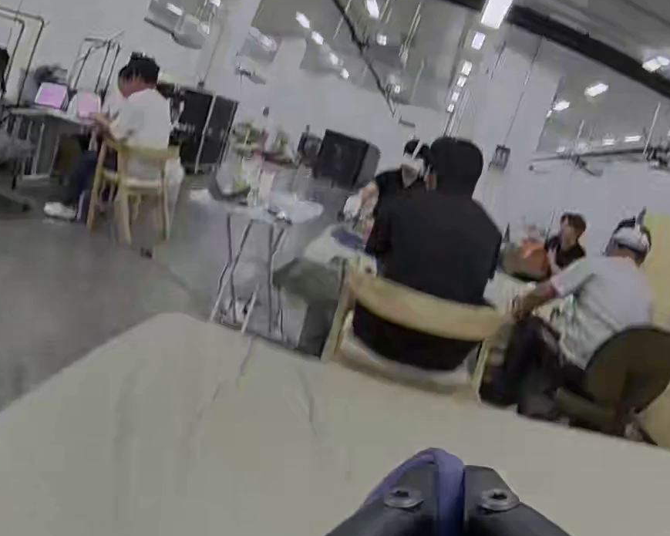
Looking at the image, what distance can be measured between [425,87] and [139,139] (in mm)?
5480

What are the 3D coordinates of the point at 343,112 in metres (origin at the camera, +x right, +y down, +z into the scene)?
(0.060, -2.656, 7.322)

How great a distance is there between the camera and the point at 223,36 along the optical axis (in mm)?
6815

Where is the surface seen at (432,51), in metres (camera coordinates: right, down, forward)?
(1.501, -3.738, 6.823)

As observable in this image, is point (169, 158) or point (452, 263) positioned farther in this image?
point (169, 158)

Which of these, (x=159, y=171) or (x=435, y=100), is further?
(x=435, y=100)

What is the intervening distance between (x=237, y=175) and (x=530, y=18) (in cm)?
545.4

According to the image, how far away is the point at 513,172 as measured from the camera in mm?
6227

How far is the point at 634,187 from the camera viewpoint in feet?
21.511

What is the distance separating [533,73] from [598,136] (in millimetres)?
1902

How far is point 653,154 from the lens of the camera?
637.3 cm

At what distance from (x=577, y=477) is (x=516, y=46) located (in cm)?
669.6

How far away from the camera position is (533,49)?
226.28 inches

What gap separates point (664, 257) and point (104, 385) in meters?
3.156

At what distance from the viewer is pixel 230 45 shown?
6836 millimetres

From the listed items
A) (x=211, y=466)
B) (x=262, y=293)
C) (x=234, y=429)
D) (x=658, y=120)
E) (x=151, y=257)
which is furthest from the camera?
(x=658, y=120)

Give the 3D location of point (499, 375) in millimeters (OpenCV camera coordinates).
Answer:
(796, 540, 2005)

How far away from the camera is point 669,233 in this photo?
7.932 ft

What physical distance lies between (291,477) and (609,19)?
7243mm

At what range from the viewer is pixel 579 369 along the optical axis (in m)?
1.453

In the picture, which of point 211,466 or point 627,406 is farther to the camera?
point 627,406

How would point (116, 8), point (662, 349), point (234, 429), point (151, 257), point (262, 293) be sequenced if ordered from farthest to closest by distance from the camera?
point (116, 8) → point (151, 257) → point (262, 293) → point (662, 349) → point (234, 429)

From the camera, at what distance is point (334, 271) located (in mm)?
2098
